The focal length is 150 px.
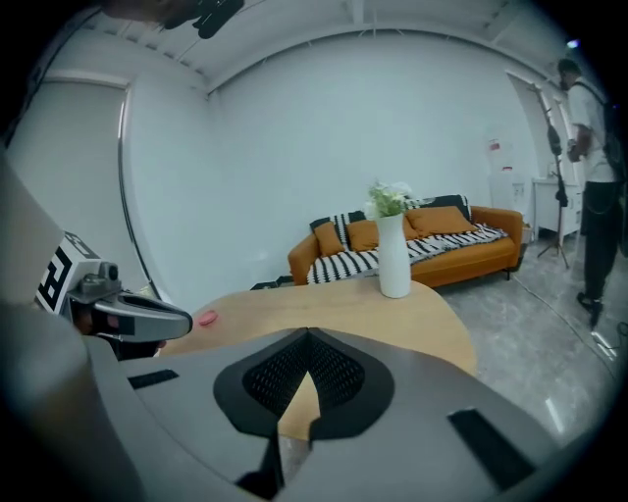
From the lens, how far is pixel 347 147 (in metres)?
1.13

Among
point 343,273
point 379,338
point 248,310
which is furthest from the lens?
point 343,273

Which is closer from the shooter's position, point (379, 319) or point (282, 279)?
point (379, 319)

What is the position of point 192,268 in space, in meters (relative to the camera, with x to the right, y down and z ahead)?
(-0.937, 0.098, 0.992)

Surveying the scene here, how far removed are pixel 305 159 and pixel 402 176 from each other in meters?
0.90

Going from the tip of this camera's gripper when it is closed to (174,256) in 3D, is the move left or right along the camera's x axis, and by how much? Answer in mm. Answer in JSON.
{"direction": "left", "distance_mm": 987}

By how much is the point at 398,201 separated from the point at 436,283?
760mm

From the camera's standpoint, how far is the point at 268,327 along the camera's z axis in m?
0.41

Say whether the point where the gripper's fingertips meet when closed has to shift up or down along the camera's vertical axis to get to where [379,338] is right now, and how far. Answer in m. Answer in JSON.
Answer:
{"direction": "down", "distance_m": 0.130}

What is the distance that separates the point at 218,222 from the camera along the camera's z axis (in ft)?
4.21

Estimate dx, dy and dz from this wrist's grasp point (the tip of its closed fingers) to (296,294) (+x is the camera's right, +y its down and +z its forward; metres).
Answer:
(-0.047, 0.099, 0.458)

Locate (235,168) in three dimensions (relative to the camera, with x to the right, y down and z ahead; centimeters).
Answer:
(-83.0, -96.6, 138.1)

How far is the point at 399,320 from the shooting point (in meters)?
0.31

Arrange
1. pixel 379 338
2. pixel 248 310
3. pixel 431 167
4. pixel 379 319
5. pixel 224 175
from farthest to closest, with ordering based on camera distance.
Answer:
pixel 224 175
pixel 431 167
pixel 248 310
pixel 379 319
pixel 379 338

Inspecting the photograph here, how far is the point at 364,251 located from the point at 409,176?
2.808ft

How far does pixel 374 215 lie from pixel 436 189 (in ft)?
4.34

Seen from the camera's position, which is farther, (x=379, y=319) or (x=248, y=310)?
(x=248, y=310)

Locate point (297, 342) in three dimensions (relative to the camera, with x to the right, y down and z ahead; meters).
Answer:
(-0.009, 0.059, 0.092)

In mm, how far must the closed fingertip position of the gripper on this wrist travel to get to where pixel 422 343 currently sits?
294

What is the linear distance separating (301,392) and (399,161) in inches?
62.90

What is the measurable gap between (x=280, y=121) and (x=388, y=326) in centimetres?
177.6

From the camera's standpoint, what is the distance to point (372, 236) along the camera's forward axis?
1.01 metres

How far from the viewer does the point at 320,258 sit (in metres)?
1.10

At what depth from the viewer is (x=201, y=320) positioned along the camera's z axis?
50.4 centimetres

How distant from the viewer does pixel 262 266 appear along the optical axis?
172.9 centimetres

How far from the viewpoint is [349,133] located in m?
1.08

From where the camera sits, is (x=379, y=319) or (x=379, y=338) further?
(x=379, y=319)
